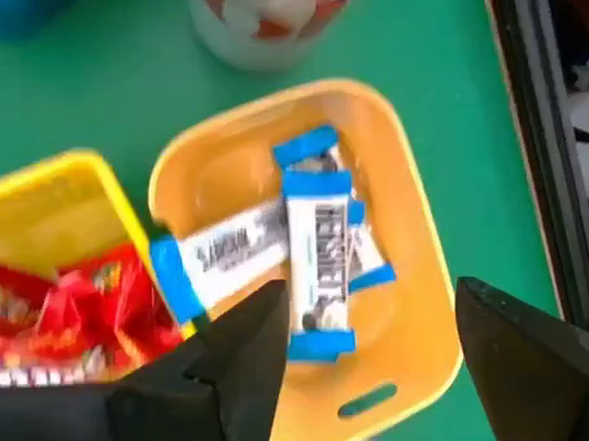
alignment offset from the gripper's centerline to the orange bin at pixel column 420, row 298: Right 0.04 meters / down 0.05 meters.
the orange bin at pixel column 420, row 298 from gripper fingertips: 0.12 meters.
